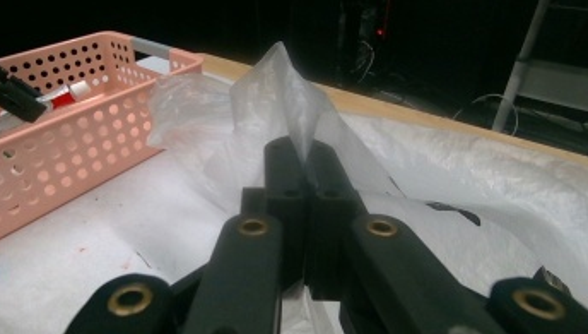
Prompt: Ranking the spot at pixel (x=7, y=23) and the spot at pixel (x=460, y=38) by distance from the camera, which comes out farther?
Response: The spot at pixel (x=460, y=38) is deeper.

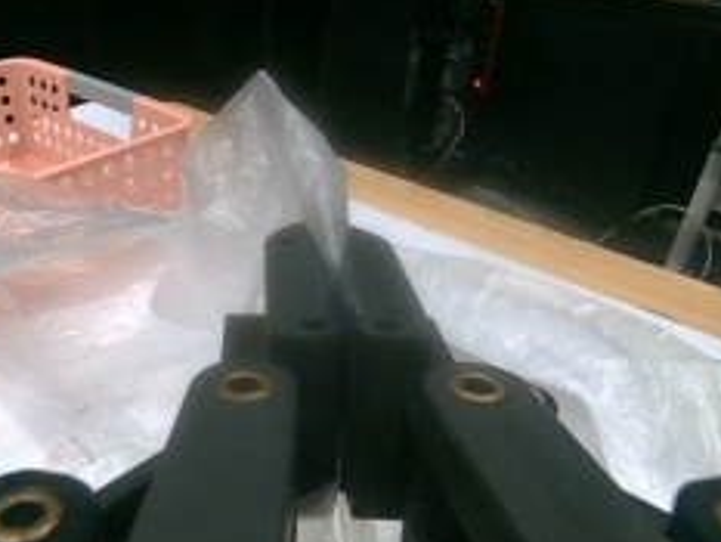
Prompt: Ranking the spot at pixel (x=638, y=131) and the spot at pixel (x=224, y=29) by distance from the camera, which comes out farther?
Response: The spot at pixel (x=638, y=131) is deeper.

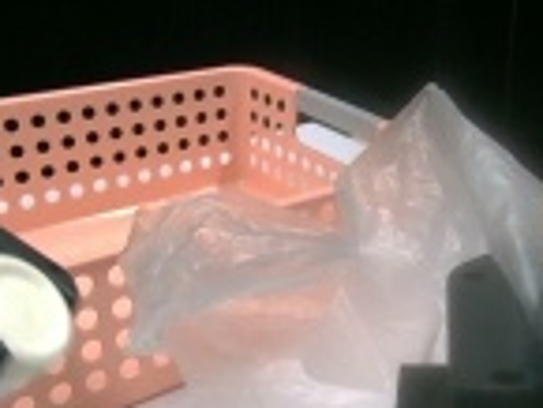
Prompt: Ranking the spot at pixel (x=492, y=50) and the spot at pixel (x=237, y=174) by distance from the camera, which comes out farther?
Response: The spot at pixel (x=492, y=50) is deeper.

